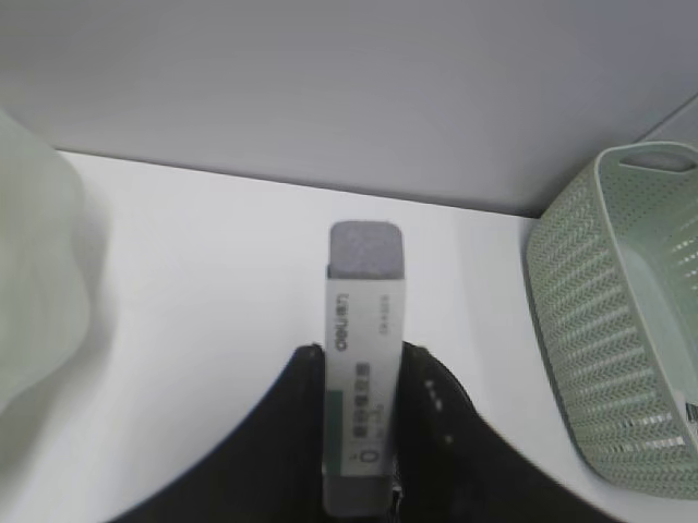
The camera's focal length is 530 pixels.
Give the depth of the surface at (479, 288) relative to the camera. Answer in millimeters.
about 372 millimeters

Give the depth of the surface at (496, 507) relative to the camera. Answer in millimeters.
about 63 millimeters

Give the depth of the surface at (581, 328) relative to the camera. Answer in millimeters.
about 322 millimeters

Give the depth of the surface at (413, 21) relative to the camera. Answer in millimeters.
about 254 millimeters

